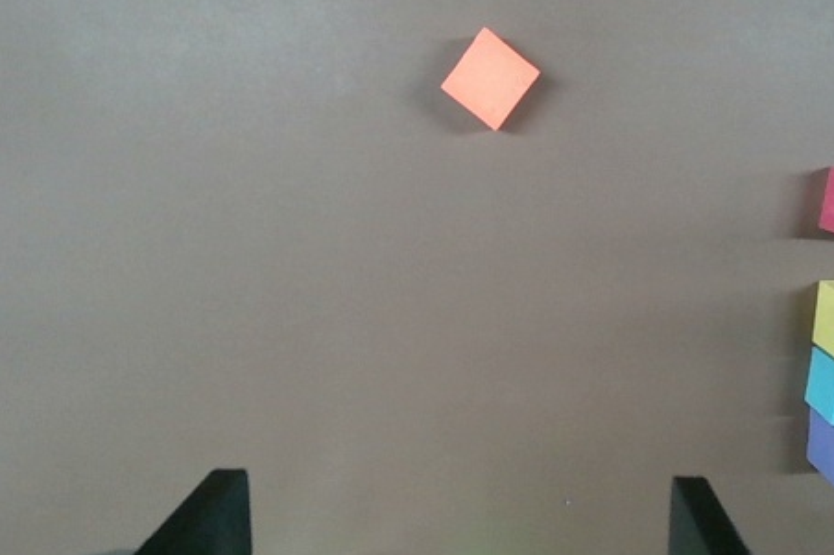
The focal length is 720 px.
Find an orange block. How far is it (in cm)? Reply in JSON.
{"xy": [489, 78], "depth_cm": 59.8}
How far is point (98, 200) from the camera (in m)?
0.666
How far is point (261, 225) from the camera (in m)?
0.675
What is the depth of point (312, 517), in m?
0.734
